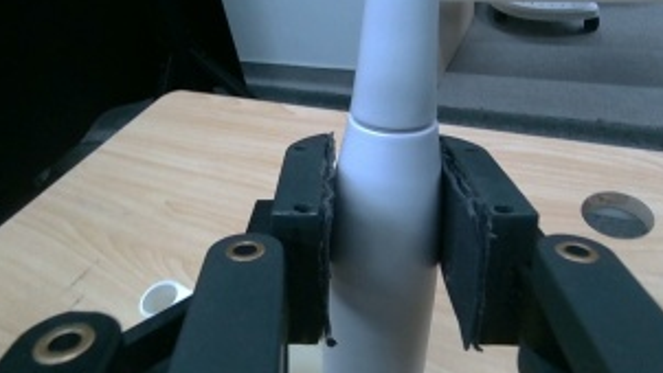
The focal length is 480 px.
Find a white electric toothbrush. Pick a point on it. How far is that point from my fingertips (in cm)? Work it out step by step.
Where the fingertips would meet: at (379, 172), depth ≈ 11.2 cm
White electric toothbrush: at (383, 249), depth ≈ 9.0 cm
Forward = object depth - fingertip depth = 9.0 - 11.2 = -2.2 cm
Right of the fingertips ≈ -0.1 cm
Down from the fingertips ≈ 1.3 cm
Straight-line distance = √(forward² + right² + down²) = √((-2.2)² + (-0.1)² + 1.3²) = 2.6 cm
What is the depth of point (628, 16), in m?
1.739
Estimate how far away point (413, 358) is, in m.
0.107
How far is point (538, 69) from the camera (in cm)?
157.2
